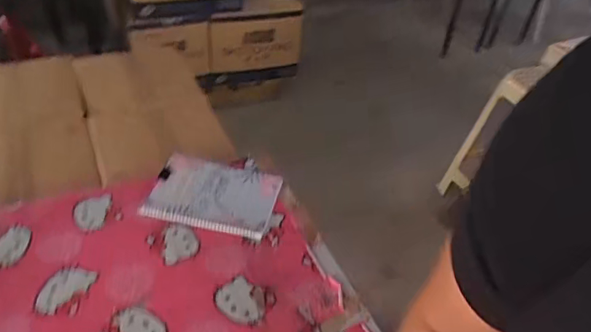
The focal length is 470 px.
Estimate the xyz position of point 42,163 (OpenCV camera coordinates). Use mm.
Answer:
(-576, -6, 1059)

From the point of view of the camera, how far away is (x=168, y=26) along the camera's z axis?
2.03 metres

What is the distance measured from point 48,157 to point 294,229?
2.041 feet

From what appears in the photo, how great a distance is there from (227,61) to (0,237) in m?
1.60

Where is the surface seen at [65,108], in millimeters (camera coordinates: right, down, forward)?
(-510, -128, 1032)

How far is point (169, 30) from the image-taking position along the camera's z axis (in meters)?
2.02

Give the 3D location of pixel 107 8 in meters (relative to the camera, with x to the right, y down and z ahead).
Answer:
(-0.788, -0.656, 1.952)

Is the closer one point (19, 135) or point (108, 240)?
point (108, 240)

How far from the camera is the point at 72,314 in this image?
64.7 centimetres

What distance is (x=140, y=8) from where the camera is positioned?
190.0 cm

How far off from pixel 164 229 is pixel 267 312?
23.2 centimetres

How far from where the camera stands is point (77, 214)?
784mm

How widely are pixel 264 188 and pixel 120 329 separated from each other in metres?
0.35

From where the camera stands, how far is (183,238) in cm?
77.0

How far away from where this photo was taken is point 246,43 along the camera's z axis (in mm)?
2159

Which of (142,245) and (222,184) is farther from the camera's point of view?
(222,184)

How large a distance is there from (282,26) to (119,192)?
1615 millimetres

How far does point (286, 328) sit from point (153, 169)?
2.155 ft

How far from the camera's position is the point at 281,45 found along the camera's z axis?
2276 millimetres

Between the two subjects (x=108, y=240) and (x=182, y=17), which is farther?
(x=182, y=17)

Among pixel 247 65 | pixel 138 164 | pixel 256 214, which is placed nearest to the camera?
pixel 256 214

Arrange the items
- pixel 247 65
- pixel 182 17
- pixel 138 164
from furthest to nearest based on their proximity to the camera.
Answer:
1. pixel 247 65
2. pixel 182 17
3. pixel 138 164

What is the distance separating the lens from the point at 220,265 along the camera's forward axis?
0.73 metres
